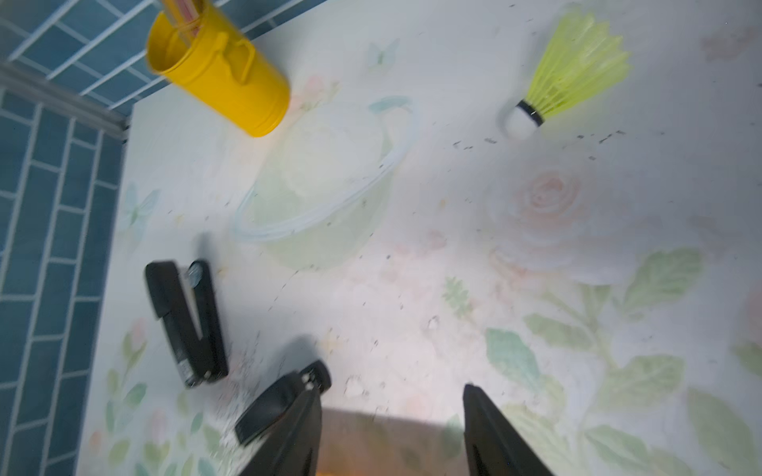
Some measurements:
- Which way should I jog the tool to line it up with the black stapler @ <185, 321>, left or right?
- left
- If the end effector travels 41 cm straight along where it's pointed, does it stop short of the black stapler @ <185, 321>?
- no
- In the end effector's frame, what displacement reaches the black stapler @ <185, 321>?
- 23.4 cm to the left, 12.8 cm down and 17.9 cm forward
